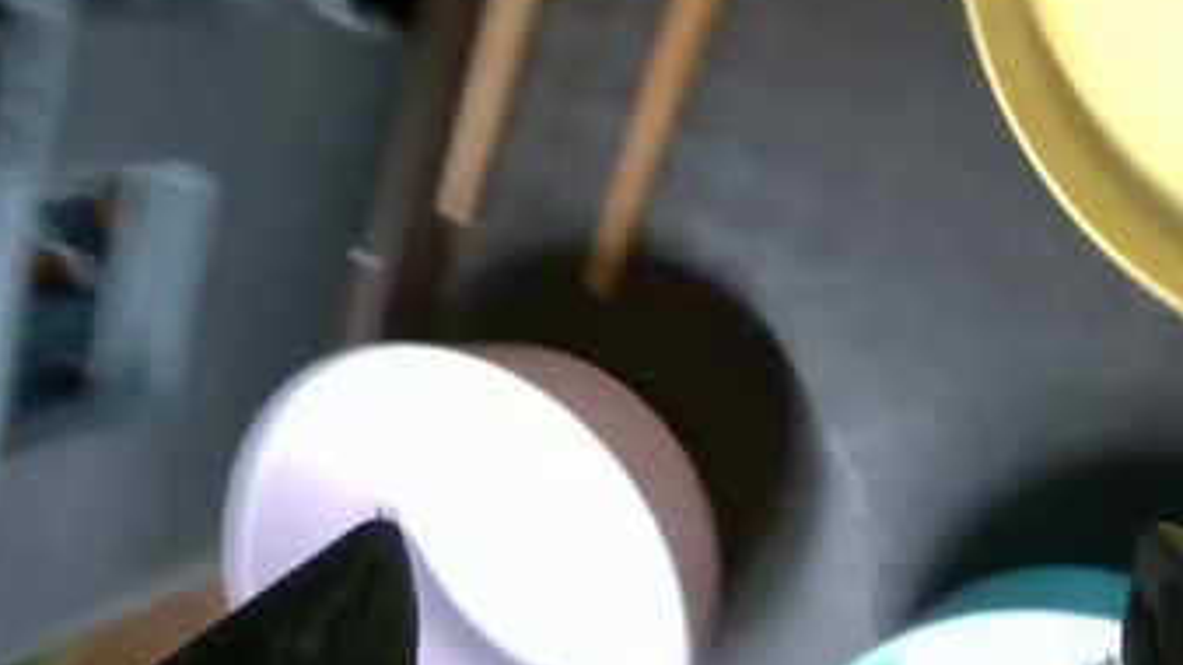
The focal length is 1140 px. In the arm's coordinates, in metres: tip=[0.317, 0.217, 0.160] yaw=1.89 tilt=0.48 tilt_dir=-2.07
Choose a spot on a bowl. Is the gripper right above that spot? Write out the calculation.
Bowl: at (481, 442)
Where the gripper would land: (1007, 312)
Gap right in the image ≈ -0.128 m
Gap up in the image ≈ -0.041 m
Image right, in the arm's axes = (cos(yaw), sin(yaw)) = (cos(1.89), sin(1.89)) = (-0.314, 0.949)
Image up, in the arm's axes = (-sin(yaw), cos(yaw)) = (-0.949, -0.314)
Move = gap right × image right + gap up × image up = -0.128 × (-0.314, 0.949) + (-0.041) × (-0.949, -0.314) = (0.079, -0.109) m
Goal = tip + move = (0.317, 0.217) + (0.079, -0.109) = (0.396, 0.108) m
Length of the move = √(0.079² + (-0.109)²) = 0.135 m
Lined up (within 0.02 m)? 0.135 ≥ 0.02, so no
